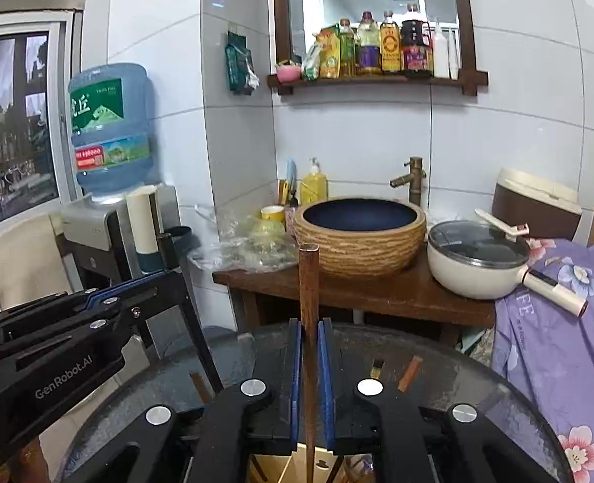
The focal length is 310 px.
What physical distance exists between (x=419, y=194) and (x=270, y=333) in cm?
66.2

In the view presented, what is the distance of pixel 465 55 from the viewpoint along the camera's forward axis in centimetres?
75.2

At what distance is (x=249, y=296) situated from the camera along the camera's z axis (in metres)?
0.910

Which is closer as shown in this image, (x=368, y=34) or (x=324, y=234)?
(x=324, y=234)

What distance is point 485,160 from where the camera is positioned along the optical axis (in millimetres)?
884

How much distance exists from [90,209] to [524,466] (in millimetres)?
977

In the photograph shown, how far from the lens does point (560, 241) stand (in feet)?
2.077

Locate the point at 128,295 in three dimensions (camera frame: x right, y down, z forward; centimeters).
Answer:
(-8.0, 2.5, 13.0)

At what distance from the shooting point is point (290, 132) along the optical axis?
113.8 centimetres

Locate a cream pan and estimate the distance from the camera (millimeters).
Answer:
(478, 260), 602 millimeters

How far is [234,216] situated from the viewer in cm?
93.3

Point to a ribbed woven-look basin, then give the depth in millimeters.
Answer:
(361, 237), 717 millimeters

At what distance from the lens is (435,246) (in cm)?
69.4

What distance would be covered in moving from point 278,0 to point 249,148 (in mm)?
617

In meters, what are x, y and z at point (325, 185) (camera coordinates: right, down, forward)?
(0.105, -0.207, 1.133)

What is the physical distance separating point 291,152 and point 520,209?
2.739ft

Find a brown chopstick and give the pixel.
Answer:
[309,350]

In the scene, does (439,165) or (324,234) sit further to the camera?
(439,165)

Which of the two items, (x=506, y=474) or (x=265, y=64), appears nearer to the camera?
(x=506, y=474)

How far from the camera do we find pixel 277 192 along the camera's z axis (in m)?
1.229
